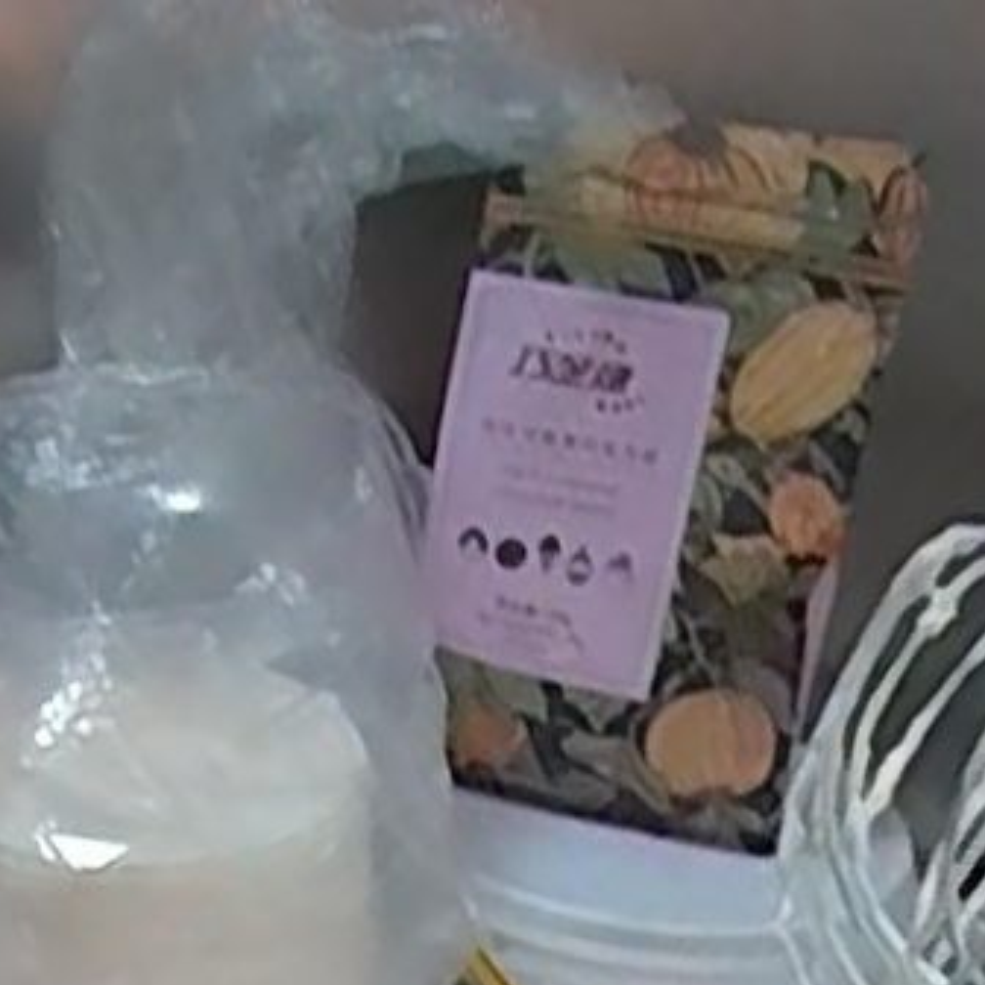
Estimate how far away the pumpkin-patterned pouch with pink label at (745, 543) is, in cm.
78.7
